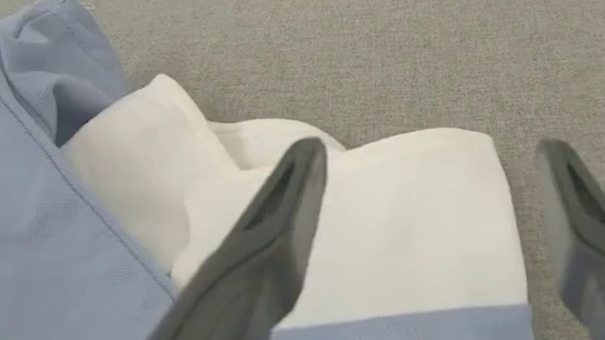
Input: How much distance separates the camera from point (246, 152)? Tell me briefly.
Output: I'd say 26.0 cm.
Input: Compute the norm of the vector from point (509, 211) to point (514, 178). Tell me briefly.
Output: Roughly 2.9 cm.
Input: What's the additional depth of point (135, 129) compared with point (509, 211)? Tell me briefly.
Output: 4.9 cm more distance.
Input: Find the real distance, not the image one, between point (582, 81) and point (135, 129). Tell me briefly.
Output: I'd say 20.6 cm.
